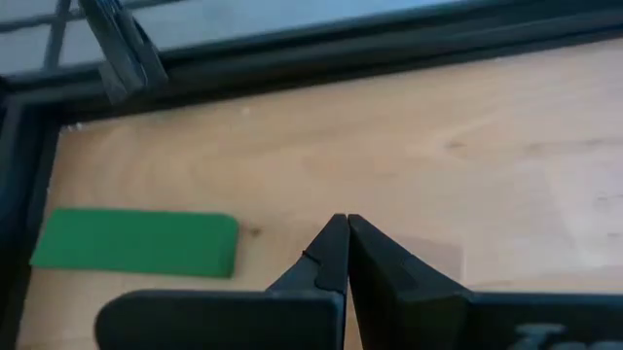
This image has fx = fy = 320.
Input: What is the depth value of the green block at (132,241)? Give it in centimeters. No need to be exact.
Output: Maybe 13 cm.
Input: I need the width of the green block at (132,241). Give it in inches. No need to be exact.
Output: It's about 1 in across.
